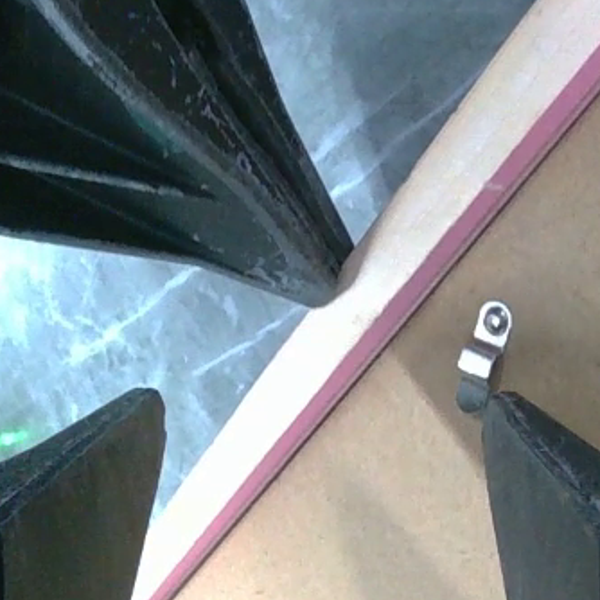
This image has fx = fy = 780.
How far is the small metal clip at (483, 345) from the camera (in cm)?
15.7
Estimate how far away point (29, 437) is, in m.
0.349
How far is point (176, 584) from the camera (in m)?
0.244
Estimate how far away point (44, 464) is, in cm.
10.2
